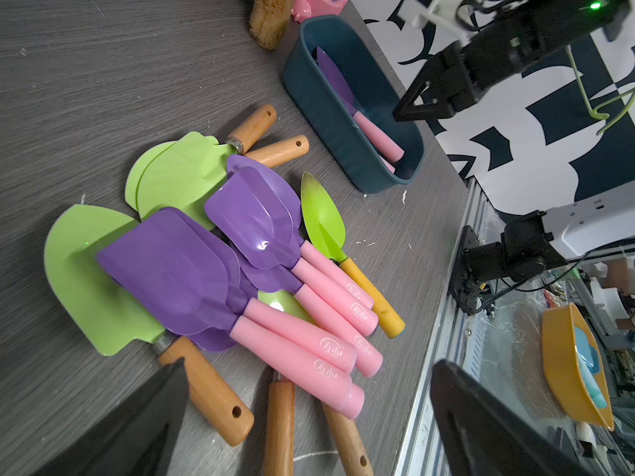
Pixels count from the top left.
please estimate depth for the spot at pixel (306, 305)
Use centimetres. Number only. 25.5
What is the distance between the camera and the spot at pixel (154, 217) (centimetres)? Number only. 19.5
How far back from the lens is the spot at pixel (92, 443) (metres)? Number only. 0.061
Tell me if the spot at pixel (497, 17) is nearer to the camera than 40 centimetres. yes
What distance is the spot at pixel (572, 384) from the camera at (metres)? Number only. 0.571
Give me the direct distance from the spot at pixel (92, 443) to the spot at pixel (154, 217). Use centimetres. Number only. 16.3
